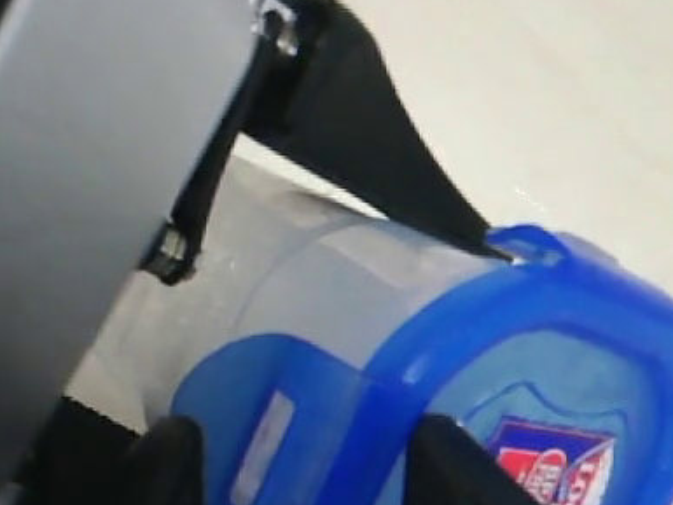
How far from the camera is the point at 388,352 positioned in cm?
11.7

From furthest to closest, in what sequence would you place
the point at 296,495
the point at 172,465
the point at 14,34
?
the point at 296,495 → the point at 172,465 → the point at 14,34

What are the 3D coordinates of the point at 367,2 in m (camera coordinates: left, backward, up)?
(-0.012, -0.353, 0.100)

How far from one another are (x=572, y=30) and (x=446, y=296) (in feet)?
0.825

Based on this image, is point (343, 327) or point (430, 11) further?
point (430, 11)

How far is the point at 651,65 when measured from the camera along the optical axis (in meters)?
0.338

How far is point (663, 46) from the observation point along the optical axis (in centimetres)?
34.0

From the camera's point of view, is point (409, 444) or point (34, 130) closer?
point (34, 130)

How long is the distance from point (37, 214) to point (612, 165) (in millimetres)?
277

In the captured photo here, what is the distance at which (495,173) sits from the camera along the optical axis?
0.328 m

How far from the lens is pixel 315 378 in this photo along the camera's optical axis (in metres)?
0.122

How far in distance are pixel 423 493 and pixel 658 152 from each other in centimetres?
25.7

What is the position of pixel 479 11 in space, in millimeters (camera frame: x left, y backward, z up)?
(-56, -349, 95)

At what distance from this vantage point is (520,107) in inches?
13.21

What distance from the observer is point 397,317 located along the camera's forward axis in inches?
4.76

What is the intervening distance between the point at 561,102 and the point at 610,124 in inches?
0.77

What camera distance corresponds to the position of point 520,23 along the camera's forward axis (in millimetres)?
347

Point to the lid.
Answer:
(558, 357)
